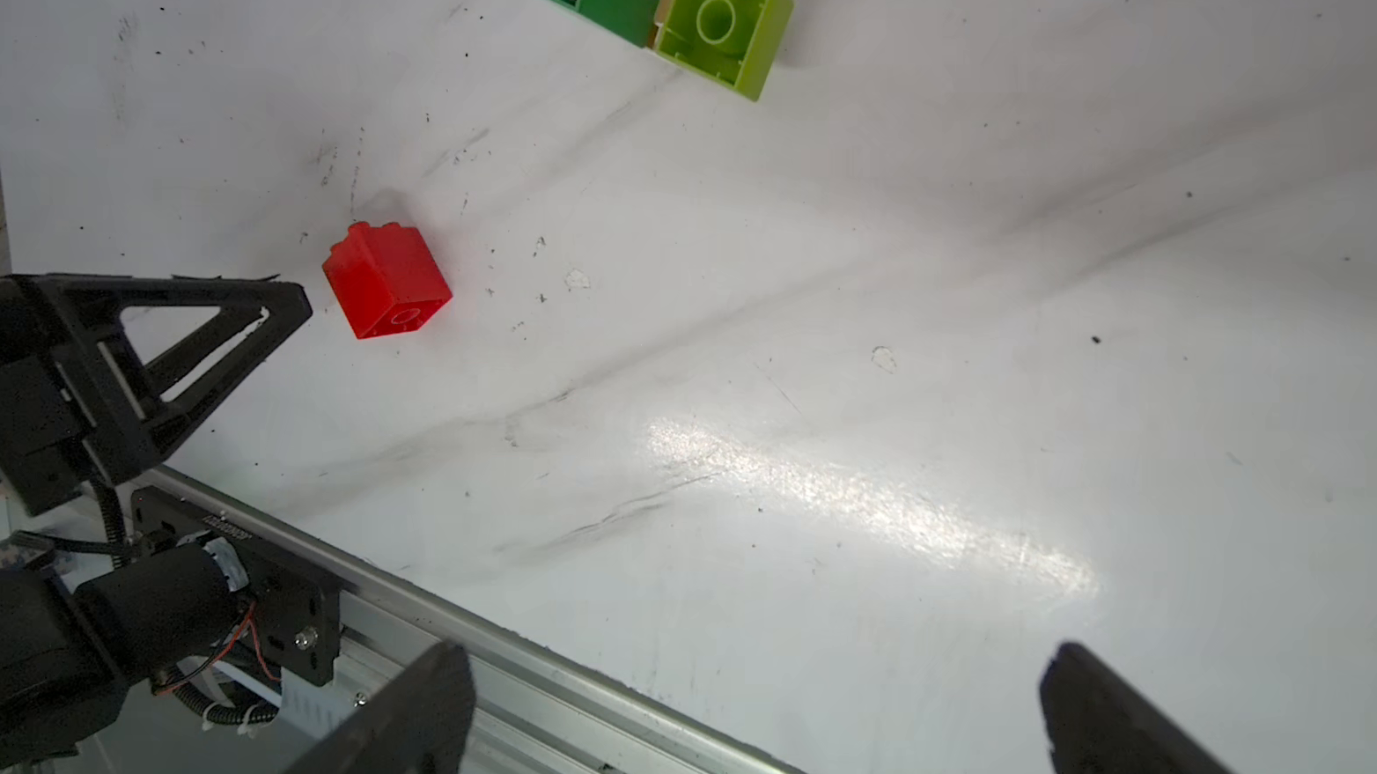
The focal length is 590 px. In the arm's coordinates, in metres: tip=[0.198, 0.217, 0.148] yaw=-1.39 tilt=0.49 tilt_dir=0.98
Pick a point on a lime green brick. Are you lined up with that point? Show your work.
Lime green brick: at (729, 12)
Going straight down, the gripper lands at: (889, 443)
Gap right in the image: about -0.049 m
Gap up in the image: about 0.137 m
Image right, in the arm's axes = (cos(yaw), sin(yaw)) = (cos(-1.39), sin(-1.39)) = (0.180, -0.984)
Image up, in the arm's axes = (-sin(yaw), cos(yaw)) = (0.984, 0.180)
Move = gap right * image right + gap up * image up = -0.049 * (0.180, -0.984) + 0.137 * (0.984, 0.180) = (0.126, 0.073) m
New position = tip + move = (0.198, 0.217) + (0.126, 0.073) = (0.324, 0.290) m
Distance to move = sqrt(0.126^2 + 0.073^2) = 0.146 m
Lined up (within 0.02 m)? 0.146 >= 0.02, so no
